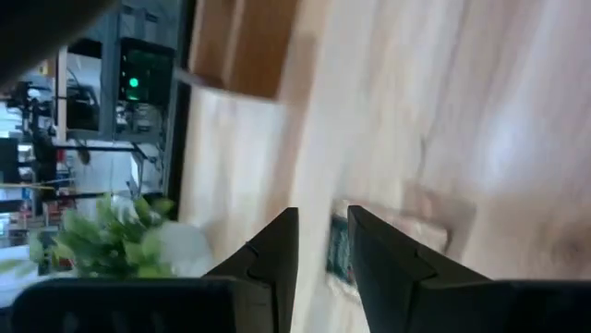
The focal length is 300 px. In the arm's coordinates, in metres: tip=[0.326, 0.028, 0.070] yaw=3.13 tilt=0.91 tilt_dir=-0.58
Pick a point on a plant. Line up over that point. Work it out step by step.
Plant: pixel (109, 246)
Going straight down, the gripper lands at: (426, 212)
Gap right in the picture ≈ -0.256 m
Gap up in the picture ≈ -0.038 m
Picture right, in the arm's axes = (cos(yaw), sin(yaw)) = (cos(3.13), sin(3.13)) = (-1.000, 0.012)
Picture up, in the arm's axes = (-sin(yaw), cos(yaw)) = (-0.012, -1.000)
Move = gap right × picture right + gap up × picture up = -0.256 × (-1.000, 0.012) + (-0.038) × (-0.012, -1.000) = (0.256, 0.035) m
Goal = tip + move = (0.326, 0.028) + (0.256, 0.035) = (0.582, 0.063) m
Length of the move = √(0.256² + 0.035²) = 0.258 m
Lined up before the move (within 0.02 m)? 0.258 ≥ 0.02, so no
